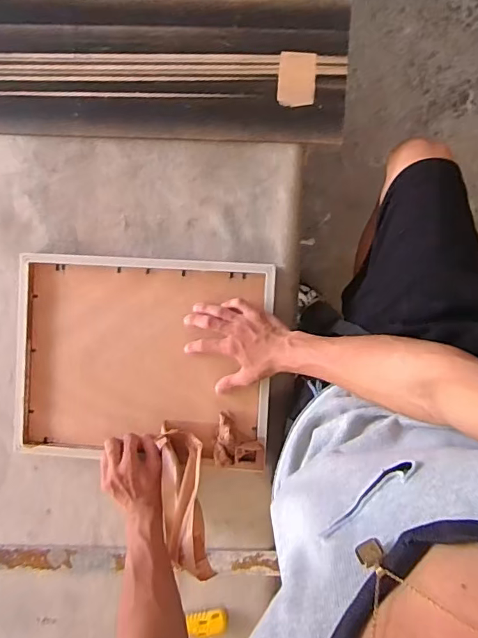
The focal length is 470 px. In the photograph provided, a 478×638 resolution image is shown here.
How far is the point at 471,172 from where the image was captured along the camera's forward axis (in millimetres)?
1336

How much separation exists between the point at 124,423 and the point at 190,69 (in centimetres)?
52.8

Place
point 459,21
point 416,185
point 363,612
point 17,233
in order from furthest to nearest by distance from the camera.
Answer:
point 459,21 → point 17,233 → point 416,185 → point 363,612

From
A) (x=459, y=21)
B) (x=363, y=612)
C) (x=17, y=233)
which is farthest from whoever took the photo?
(x=459, y=21)

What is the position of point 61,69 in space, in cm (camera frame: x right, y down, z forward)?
(-26.5, -37.2, 69.7)

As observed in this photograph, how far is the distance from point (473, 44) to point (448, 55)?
9.0cm

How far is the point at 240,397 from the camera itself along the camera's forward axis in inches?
26.98

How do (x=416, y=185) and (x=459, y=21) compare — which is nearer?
(x=416, y=185)

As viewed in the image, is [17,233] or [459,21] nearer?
[17,233]

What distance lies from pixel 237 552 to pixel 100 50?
0.778 meters

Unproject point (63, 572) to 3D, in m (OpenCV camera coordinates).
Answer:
(-0.272, 0.392, 0.724)

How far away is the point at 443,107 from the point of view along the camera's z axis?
4.651ft

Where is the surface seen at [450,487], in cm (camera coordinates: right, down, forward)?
(11.8, 9.4, 26.1)

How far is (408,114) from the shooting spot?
4.550ft

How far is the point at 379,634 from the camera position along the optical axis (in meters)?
0.213

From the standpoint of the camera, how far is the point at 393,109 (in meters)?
1.387

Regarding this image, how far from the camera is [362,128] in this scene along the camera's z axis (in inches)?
55.14

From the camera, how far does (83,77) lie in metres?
0.693

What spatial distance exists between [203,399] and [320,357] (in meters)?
0.207

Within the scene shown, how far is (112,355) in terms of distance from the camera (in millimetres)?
696

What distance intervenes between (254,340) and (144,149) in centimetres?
32.6

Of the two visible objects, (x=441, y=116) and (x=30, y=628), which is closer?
(x=30, y=628)

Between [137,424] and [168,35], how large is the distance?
1.877 ft
